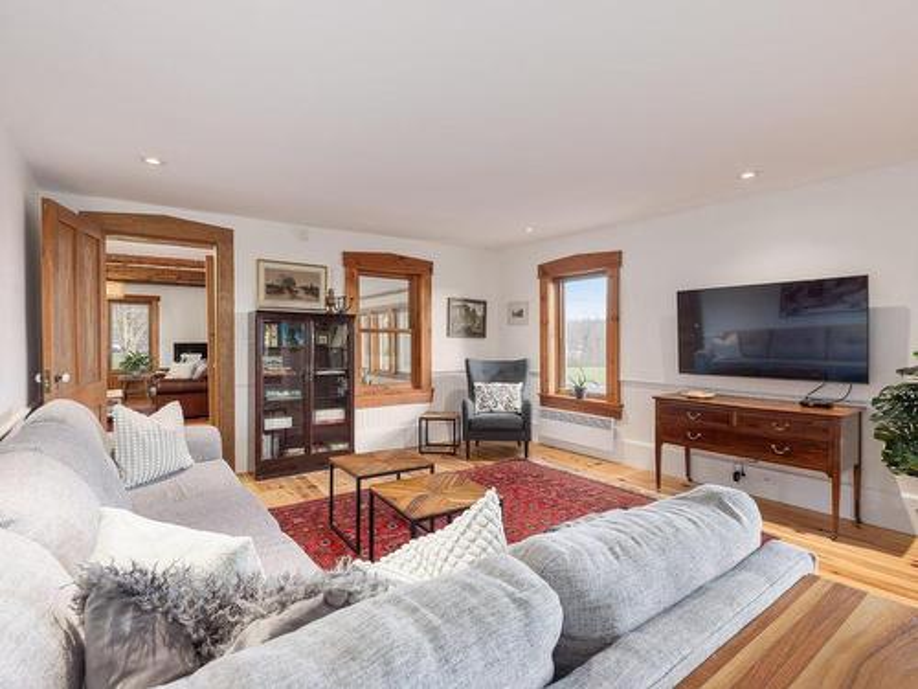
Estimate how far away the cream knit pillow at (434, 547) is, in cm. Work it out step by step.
Endpoints: (367, 572), (501, 500)
True size ~ 31.3 cm
Apparent size = sqrt((501 - 367)**2 + (572 - 500)**2) = 152 px
Focal length ~ 500 px
Distance from the camera = focal length * true size / apparent size = 500 * 31.3 / 152 = 103.0 cm
